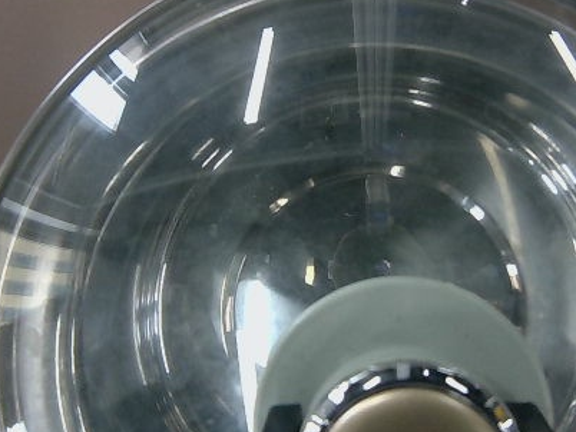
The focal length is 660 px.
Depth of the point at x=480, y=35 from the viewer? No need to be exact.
22 cm

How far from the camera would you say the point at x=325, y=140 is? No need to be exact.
27 cm

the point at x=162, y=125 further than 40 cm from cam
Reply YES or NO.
NO

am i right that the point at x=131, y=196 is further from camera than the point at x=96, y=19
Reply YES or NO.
NO

